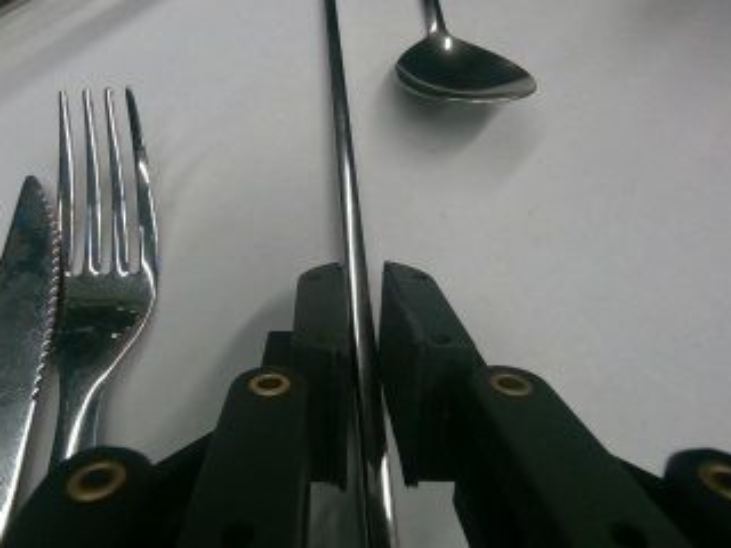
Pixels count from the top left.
In three-dimensional space, how far apart are the fork at (101, 261) and the knife at (5, 343)?
(a) 7 cm (b) 3 cm (c) 4 cm
b
Find out if the knife at (5, 343) is farther than 5 cm from the camera
(a) Yes (b) No
a
dist the thin metal straw at (348, 149) to the point at (122, 23)?
(a) 16 cm (b) 29 cm (c) 8 cm (d) 5 cm
c
